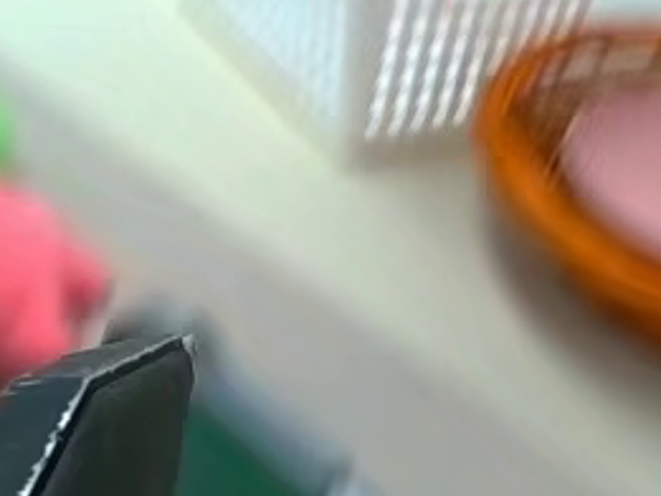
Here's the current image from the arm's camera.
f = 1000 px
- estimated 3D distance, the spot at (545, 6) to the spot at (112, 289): 274 mm
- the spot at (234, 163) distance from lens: 519 mm
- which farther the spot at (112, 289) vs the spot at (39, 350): the spot at (112, 289)
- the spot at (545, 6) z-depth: 533 mm
